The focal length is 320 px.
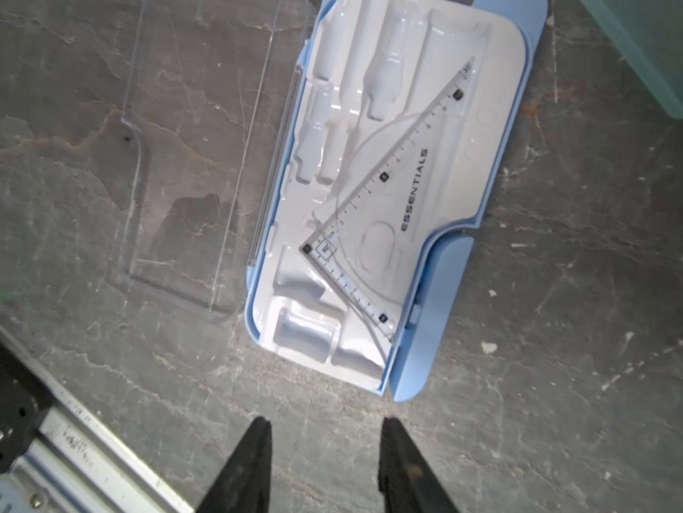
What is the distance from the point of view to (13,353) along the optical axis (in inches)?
8.72

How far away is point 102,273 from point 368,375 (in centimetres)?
18.2

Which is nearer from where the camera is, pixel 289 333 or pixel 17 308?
pixel 289 333

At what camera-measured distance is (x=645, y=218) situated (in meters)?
0.156

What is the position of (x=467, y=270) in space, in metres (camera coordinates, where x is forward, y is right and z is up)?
(0.171, 0.066, -0.007)

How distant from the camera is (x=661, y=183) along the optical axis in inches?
6.06

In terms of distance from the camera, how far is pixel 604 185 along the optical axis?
0.516 ft

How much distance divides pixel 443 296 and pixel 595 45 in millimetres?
131

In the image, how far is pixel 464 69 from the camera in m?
0.141

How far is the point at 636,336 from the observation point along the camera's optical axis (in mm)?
162

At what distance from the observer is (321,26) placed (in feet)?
0.496

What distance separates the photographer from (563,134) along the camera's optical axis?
0.516 feet

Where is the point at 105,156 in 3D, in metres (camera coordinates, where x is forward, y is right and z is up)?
(0.195, -0.150, 0.060)

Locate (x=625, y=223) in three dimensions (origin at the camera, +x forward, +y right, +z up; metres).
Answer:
(0.158, 0.137, 0.015)

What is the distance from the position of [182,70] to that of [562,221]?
0.729ft

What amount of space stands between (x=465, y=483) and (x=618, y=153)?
0.581 feet

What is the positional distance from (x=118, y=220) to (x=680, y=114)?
0.994ft

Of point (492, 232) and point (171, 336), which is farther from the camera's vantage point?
point (171, 336)

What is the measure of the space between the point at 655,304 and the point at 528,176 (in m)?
0.083

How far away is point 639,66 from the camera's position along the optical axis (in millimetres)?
150

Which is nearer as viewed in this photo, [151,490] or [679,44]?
[679,44]
